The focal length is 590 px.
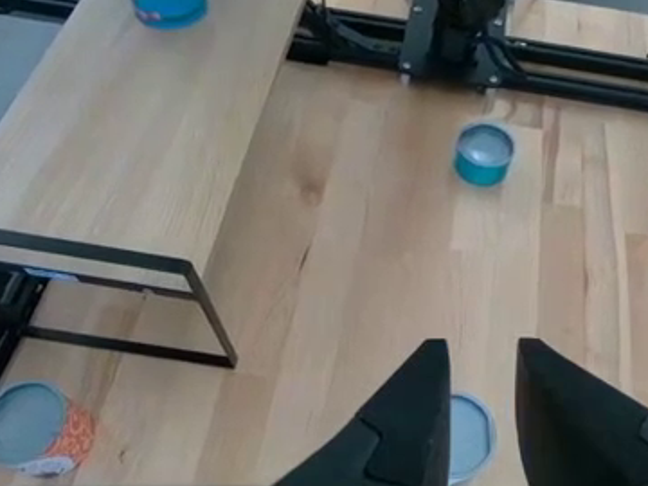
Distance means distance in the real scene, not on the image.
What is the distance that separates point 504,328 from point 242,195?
0.310 metres

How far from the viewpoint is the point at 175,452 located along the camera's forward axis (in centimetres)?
50.5

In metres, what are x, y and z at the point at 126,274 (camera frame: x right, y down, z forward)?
(-0.129, 0.022, 0.412)

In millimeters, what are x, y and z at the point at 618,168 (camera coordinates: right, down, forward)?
(347, -90, 640)

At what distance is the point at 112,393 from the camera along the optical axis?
1.761 feet

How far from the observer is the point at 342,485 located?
0.184 feet

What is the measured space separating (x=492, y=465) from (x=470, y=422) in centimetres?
8.5

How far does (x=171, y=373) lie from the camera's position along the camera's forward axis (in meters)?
0.543

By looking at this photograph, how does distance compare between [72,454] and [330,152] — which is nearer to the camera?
[72,454]

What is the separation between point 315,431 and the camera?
0.506 meters

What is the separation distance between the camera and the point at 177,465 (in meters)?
0.500

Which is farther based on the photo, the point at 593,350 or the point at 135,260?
the point at 593,350

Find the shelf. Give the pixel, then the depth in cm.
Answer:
(139, 130), 49.7 cm

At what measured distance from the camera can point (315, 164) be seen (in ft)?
2.170

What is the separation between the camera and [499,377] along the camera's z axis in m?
0.519

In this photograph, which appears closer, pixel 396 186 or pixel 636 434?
pixel 636 434

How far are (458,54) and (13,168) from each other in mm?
485

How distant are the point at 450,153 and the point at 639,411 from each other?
2.027ft
